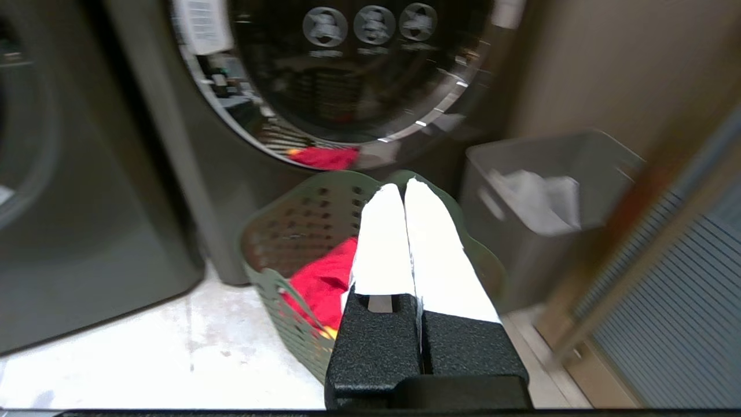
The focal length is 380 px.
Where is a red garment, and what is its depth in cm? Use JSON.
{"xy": [333, 160], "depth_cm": 67.5}
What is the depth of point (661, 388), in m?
0.599
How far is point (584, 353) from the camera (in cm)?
70.9
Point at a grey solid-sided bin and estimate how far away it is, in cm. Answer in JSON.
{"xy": [585, 155], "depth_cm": 90.3}
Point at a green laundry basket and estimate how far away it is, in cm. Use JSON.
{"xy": [310, 220], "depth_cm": 69.9}
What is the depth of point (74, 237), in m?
0.615
